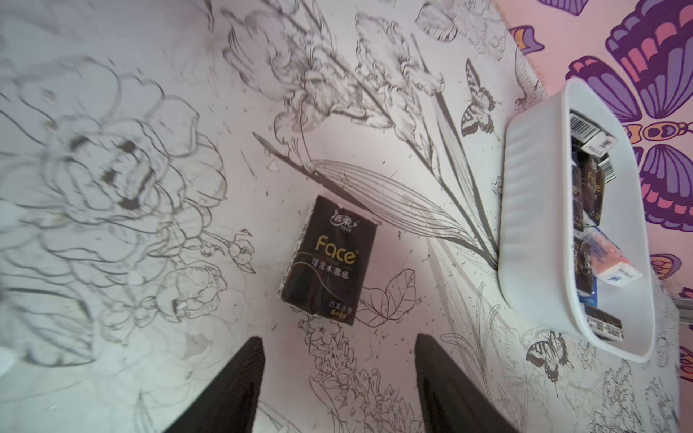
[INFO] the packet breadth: 46 millimeters
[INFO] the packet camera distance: 144 millimeters
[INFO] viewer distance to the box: 221 millimeters
